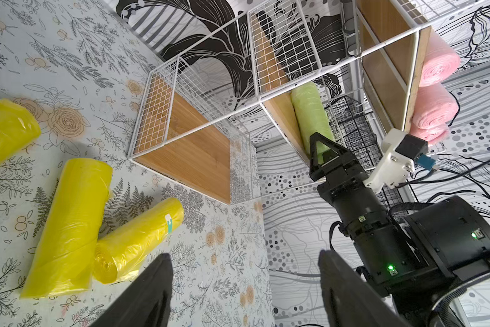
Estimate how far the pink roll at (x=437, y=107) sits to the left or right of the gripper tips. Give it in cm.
My estimate is 26.0 cm right.
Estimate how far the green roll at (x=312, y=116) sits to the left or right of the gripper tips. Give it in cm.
My estimate is 12.7 cm right.
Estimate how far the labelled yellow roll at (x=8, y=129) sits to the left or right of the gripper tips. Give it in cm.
My estimate is 21.6 cm left.
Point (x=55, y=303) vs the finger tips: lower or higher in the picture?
In the picture, point (x=55, y=303) appears lower than the finger tips.
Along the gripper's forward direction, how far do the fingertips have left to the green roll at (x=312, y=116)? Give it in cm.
30.7 cm.
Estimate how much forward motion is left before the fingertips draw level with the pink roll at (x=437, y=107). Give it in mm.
209 mm along the approach axis.
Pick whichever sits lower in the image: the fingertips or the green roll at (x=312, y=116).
The fingertips are lower in the image.
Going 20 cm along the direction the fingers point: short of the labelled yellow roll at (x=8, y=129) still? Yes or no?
No.
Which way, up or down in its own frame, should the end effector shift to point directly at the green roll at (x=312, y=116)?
Move the gripper down.
